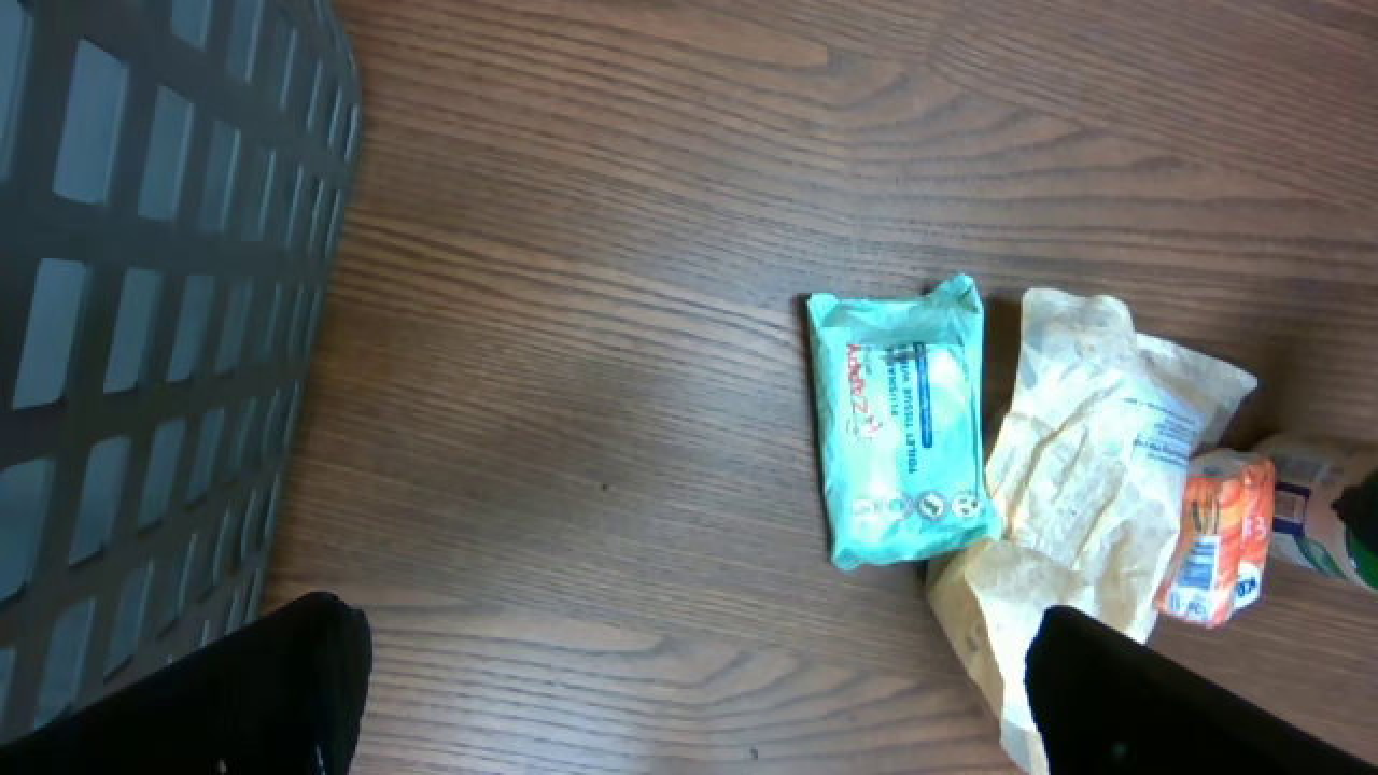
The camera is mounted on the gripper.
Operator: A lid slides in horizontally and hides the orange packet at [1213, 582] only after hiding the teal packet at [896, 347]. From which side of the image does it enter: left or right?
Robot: left
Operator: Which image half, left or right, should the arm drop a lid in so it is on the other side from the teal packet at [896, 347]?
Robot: left
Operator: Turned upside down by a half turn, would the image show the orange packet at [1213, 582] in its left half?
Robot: yes
